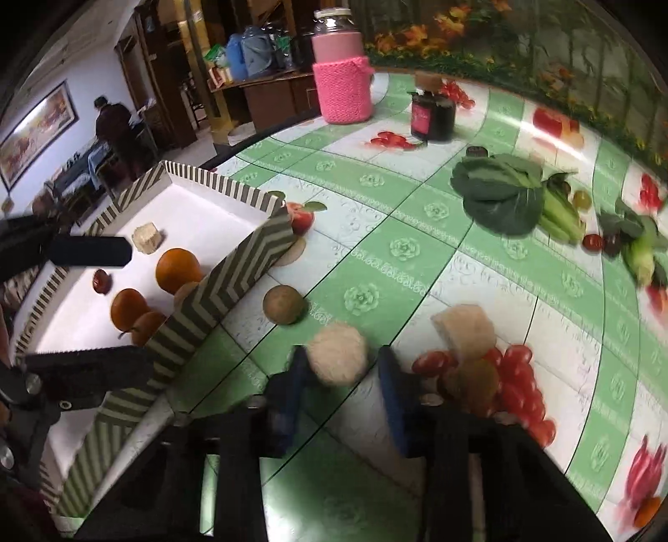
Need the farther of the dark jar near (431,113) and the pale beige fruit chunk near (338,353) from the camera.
The dark jar.
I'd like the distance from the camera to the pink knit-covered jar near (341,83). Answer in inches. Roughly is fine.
10 inches.
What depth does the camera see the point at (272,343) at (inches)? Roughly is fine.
5 inches.
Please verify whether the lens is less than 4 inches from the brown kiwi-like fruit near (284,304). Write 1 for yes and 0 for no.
0
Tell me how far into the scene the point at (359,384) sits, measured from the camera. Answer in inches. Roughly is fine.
5 inches.
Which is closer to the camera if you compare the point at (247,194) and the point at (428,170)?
The point at (247,194).
